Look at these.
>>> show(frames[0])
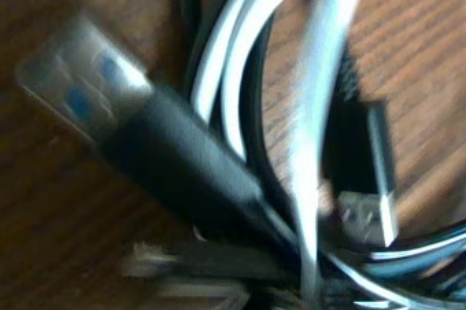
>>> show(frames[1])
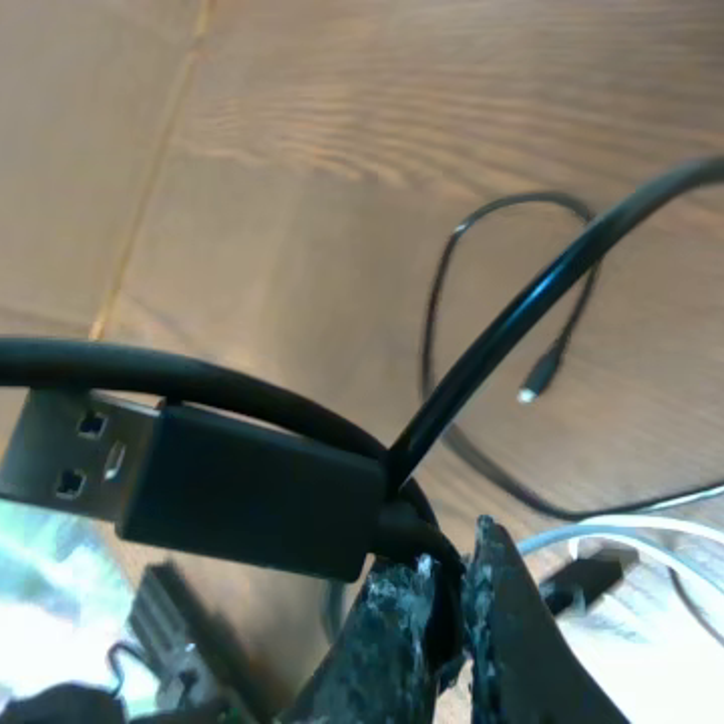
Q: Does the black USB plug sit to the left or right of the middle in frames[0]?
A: right
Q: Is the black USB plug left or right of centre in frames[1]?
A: left
